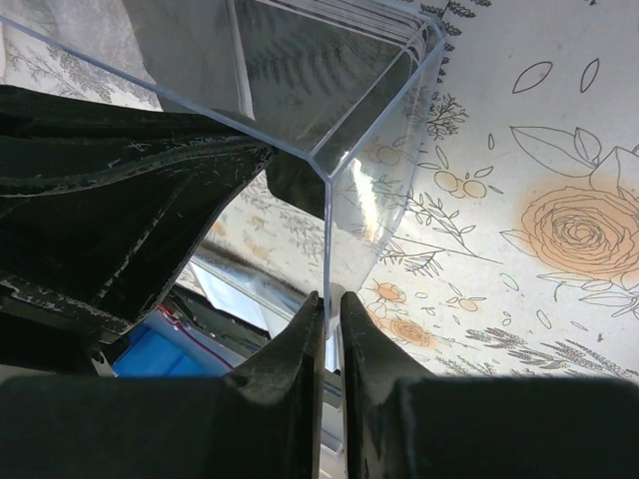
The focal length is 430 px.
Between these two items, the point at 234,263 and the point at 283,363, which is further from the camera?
the point at 234,263

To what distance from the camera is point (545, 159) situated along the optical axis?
0.125m

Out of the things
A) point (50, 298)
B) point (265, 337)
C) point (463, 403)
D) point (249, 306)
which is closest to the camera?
point (463, 403)

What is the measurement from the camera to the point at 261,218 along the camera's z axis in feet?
0.854

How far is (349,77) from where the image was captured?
0.415ft

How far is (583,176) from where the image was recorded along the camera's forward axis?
0.122 metres

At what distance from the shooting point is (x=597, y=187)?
0.122 meters

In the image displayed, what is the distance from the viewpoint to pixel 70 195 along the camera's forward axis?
0.113 m

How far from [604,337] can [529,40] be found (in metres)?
0.125

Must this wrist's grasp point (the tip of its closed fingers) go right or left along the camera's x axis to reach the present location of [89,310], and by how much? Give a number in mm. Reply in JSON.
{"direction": "left", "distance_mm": 71}

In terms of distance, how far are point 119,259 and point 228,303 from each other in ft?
0.882

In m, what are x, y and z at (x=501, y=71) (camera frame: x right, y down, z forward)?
(0.049, -0.045, 0.114)

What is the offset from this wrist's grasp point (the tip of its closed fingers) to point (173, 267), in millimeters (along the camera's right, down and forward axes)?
(-56, -10, 4)

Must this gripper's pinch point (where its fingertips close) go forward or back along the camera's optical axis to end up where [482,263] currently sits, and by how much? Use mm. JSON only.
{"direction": "forward", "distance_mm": 27}

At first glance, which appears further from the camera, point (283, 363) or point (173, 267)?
point (173, 267)

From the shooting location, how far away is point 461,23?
0.111 metres

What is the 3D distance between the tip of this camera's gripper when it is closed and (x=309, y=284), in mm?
148

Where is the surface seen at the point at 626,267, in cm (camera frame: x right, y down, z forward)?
(10.1, 0.9, 13.7)

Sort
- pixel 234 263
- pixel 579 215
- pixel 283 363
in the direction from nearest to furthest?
pixel 283 363, pixel 579 215, pixel 234 263

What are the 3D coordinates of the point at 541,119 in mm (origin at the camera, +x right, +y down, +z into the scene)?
(62, -33, 117)

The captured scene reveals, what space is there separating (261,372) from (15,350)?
0.086 meters

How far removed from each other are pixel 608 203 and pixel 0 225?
0.537 ft

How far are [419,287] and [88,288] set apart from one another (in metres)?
0.149

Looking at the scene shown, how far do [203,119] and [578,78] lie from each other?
0.359 feet

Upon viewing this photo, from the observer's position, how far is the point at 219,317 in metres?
0.512

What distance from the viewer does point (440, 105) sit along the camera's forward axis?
0.133 meters

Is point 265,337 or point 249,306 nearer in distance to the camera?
point 249,306
